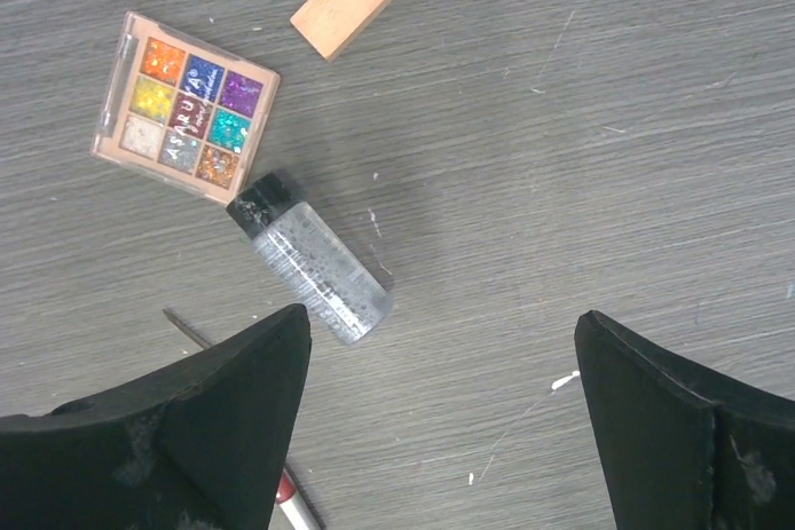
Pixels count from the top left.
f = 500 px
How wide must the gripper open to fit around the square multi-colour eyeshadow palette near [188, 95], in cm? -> 7 cm
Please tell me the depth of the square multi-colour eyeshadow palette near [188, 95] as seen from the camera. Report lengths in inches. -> 9 in
